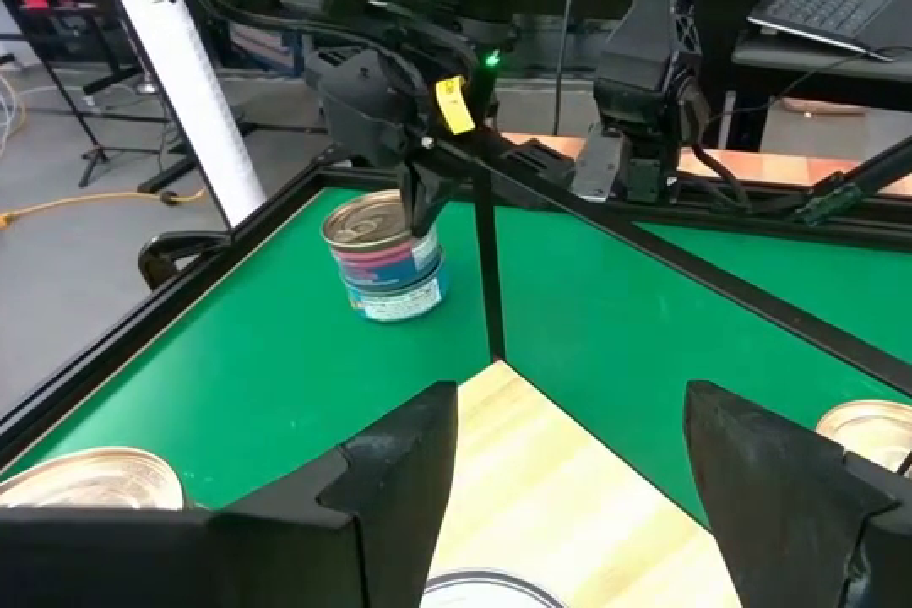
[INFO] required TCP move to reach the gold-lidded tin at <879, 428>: 17.7 centimeters right, 10.2 centimeters down, 15.3 centimeters forward
